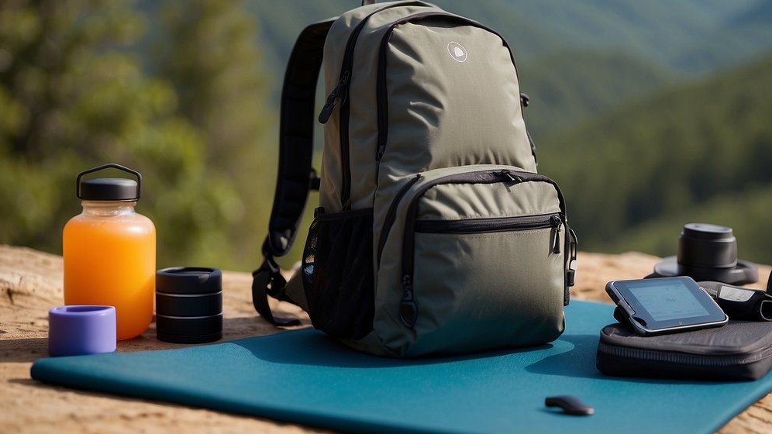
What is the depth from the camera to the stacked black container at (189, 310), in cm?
240.2
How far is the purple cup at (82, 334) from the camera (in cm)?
208.4
